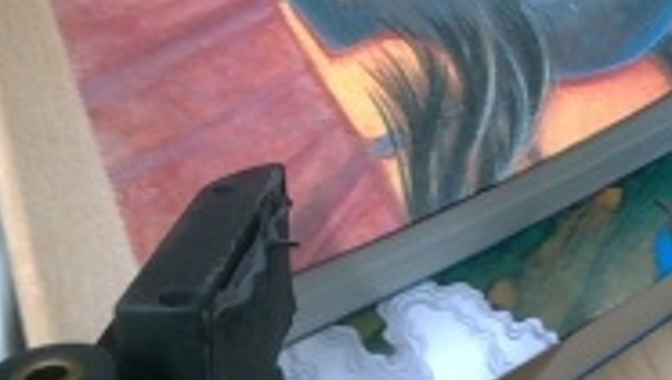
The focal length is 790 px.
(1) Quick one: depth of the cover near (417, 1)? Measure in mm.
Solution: Estimated at 134 mm.
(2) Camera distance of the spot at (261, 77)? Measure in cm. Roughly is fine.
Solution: Roughly 13 cm.
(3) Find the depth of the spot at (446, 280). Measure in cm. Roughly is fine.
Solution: Maybe 12 cm.
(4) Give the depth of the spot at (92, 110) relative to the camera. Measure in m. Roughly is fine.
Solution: It's roughly 0.13 m from the lens.
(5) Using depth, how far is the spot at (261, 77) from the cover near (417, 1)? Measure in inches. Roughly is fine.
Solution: Around 1 in, point to point.
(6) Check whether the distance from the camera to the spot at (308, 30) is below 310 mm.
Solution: Yes
